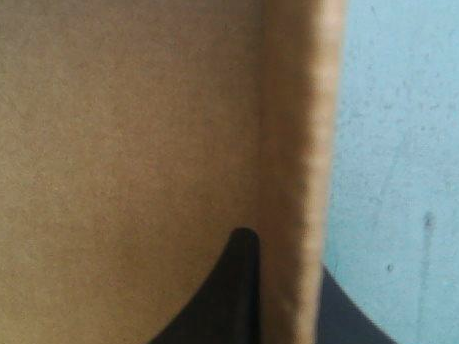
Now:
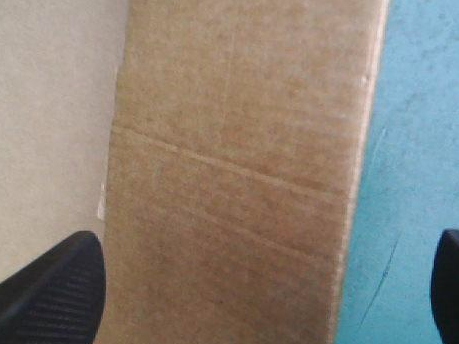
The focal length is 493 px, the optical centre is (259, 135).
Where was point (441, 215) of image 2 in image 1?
[366, 239]
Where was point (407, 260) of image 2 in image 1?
[347, 277]
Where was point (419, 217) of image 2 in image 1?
[351, 243]
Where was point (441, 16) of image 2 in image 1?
[344, 101]
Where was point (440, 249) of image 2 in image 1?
on the gripper
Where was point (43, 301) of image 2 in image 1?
on the gripper
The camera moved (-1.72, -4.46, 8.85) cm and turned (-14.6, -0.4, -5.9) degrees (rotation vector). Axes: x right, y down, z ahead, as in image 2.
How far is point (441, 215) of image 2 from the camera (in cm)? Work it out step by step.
Match in image 1: (366, 239)
Lens distortion: small
Without the rotation = (366, 239) rotated by (14.6, 0.4, 5.9) degrees = (362, 122)
Shift in y = 122 − 215 = -93 px
Pixels from centre = 122 − 135 = -13 px
Depth = (focal length × move down − pixels from centre × move ahead) ÷ shift = (493 × (-4.46) − (-13) × 8.85) ÷ (-93) = (-2198.78 − (-115.05)) ÷ (-93) = -2083.73 ÷ (-93) = 22.4 cm
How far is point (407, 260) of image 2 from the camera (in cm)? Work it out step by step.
Match in image 1: (347, 277)
Lens distortion: small
Without the rotation = (347, 277) rotated by (14.6, 0.4, 5.9) degrees = (339, 156)
Shift in y = 156 − 260 = -104 px
Pixels from centre = 156 − 135 = 21 px
Depth = (focal length × move down − pixels from centre × move ahead) ÷ shift = (493 × (-4.46) − 21 × 8.85) ÷ (-104) = (-2198.78 − 185.85) ÷ (-104) = -2384.63 ÷ (-104) = 22.9 cm
